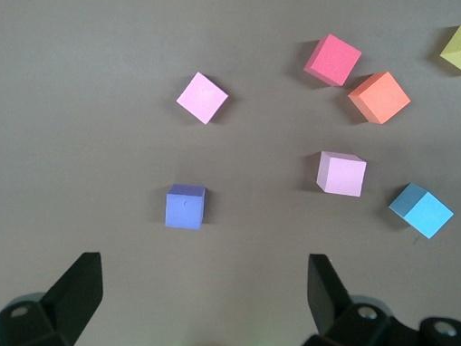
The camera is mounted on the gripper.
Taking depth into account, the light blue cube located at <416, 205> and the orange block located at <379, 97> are 19 centimetres apart.
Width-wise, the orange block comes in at 7 centimetres.
